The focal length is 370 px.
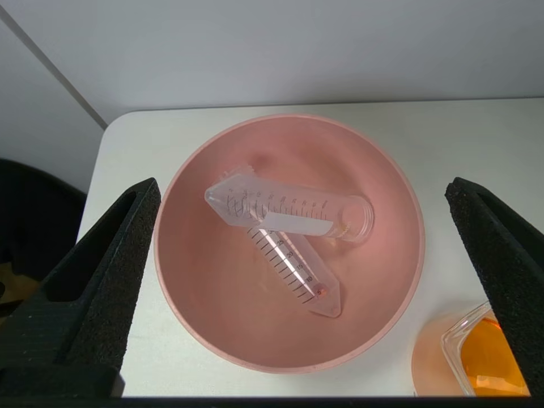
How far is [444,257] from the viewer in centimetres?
26.2

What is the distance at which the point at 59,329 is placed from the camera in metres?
0.07

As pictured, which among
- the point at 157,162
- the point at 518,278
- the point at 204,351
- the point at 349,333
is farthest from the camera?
the point at 157,162

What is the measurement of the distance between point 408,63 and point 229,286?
8.32 inches

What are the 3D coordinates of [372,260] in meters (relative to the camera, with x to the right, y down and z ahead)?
(0.065, 0.037, 0.238)

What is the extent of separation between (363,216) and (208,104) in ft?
0.58

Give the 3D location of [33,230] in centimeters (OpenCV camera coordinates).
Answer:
(-37.2, 4.2, 57.0)

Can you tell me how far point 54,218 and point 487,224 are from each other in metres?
0.63

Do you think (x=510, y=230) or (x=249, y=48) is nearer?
(x=510, y=230)

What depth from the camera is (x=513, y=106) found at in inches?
11.90

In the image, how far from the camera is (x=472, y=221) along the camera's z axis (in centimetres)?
10.6

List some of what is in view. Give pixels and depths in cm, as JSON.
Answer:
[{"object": "bowl", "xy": [211, 322], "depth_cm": 20.7}]

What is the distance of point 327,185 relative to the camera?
0.26 metres

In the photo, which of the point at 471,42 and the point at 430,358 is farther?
the point at 471,42

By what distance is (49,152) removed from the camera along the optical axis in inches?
16.52

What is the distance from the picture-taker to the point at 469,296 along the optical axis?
0.25 meters

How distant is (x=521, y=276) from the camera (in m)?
0.08

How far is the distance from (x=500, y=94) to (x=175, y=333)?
1.063 ft
